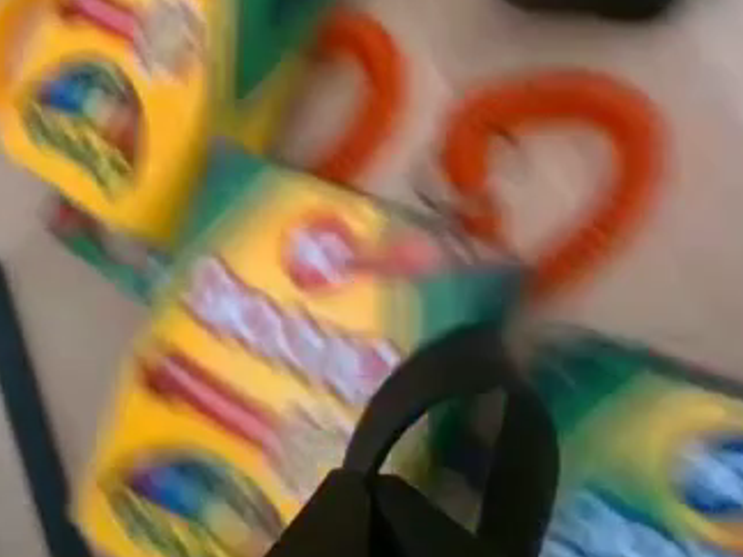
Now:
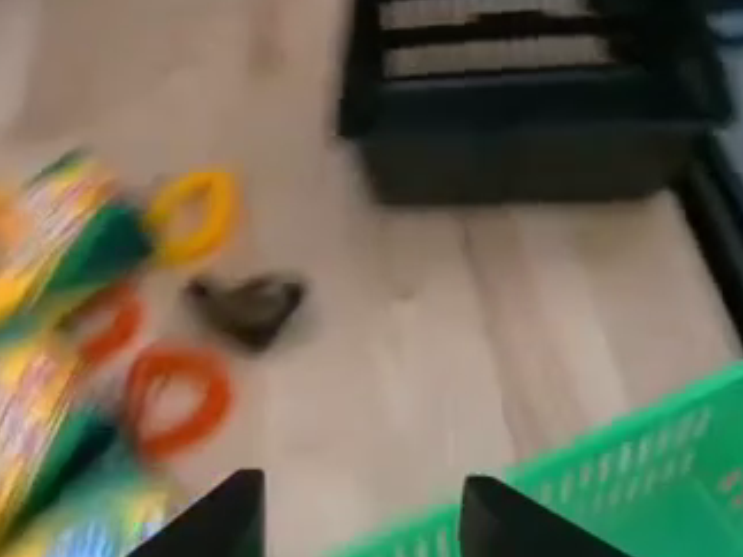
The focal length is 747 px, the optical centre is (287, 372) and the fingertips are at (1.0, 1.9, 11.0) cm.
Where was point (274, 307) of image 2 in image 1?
out of view
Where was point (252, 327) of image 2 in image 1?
out of view
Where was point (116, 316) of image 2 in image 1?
[360, 72]
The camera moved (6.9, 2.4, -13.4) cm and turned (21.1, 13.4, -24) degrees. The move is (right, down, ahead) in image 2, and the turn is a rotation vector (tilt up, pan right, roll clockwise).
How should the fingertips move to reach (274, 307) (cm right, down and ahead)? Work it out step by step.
Same point in image 1: out of view, so can't triangulate
Depth by eye: about 32.5 cm
Right of the camera = (x - centre x) * depth / focal length = (274 - 287) * 32.5 / 747 = -0.6 cm
Down from the camera = (y - centre y) * depth / focal length = (307 - 372) * 32.5 / 747 = -2.8 cm
From the fingertips = (right, down, depth) - fingertips = (-0.6, -2.8, 32.5) - (1.0, 1.9, 11.0) = (-1.6, -4.7, 21.5) cm
Between the fingers? no
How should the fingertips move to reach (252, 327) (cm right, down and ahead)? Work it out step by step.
Same point in image 1: out of view, so can't triangulate
Depth by eye: about 32.0 cm
Right of the camera = (x - centre x) * depth / focal length = (252 - 287) * 32.0 / 747 = -1.5 cm
Down from the camera = (y - centre y) * depth / focal length = (327 - 372) * 32.0 / 747 = -1.9 cm
From the fingertips = (right, down, depth) - fingertips = (-1.5, -1.9, 32.0) - (1.0, 1.9, 11.0) = (-2.5, -3.8, 21.0) cm
Between the fingers? no
